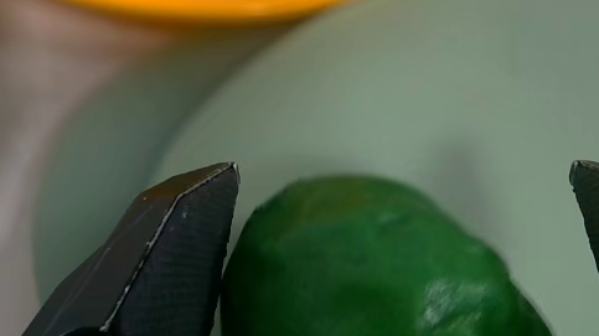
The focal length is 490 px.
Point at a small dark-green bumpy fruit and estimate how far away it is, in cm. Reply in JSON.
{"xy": [387, 321], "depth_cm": 7.1}
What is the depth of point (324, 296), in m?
0.074
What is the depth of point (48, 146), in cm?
12.5
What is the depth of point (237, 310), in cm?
8.1
